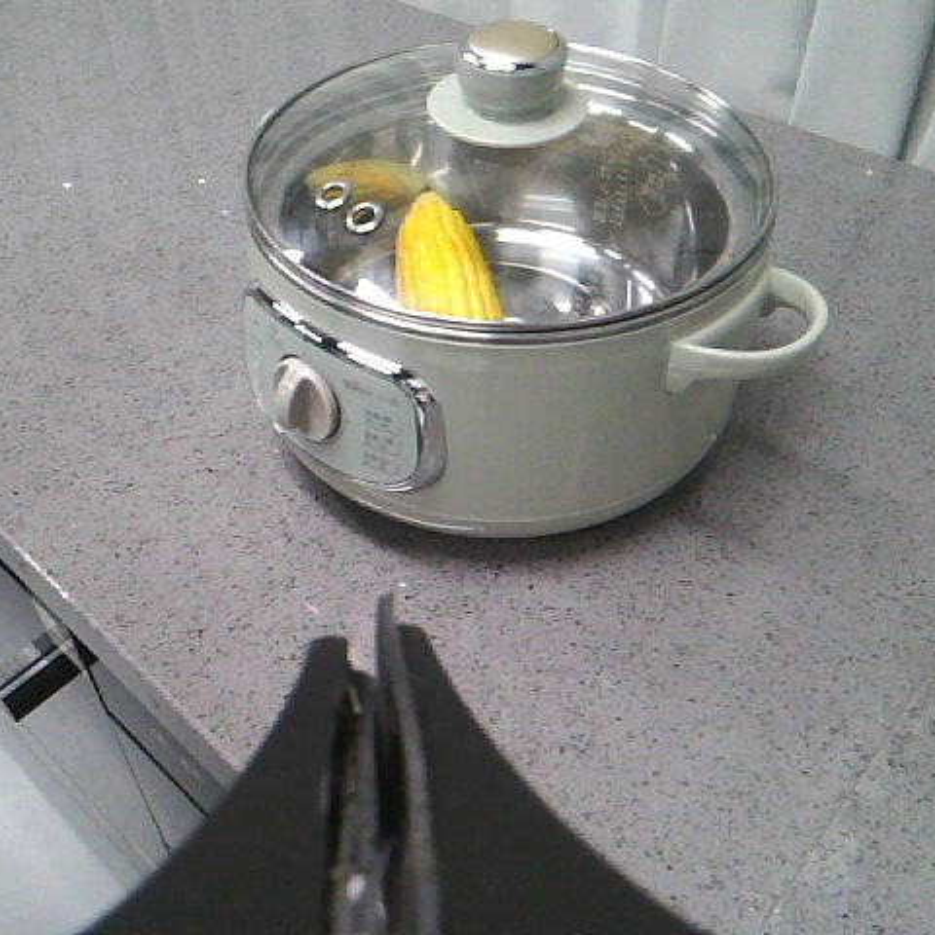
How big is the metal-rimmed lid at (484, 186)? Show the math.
Actual size ≈ 23.1 cm
Edges: (248, 186), (774, 186)
Size in pixels = 774 - 248 = 526 px
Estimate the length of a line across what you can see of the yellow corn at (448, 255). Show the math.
Actual size ≈ 4.4 cm
Edges: (397, 251), (484, 258)
Size in pixels = √((484 - 397)² + (258 - 251)²) = 87 px
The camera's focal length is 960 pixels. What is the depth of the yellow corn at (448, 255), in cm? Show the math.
Depth = focal length · actual size / size in pixels = 960 · 4.4 / 87 = 48.6 cm
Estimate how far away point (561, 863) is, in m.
0.068
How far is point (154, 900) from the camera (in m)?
0.065
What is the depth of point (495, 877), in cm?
6.6
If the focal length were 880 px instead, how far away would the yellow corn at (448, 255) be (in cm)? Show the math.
Depth = focal length · actual size / size in pixels = 880 · 4.4 / 87 = 44.5 cm
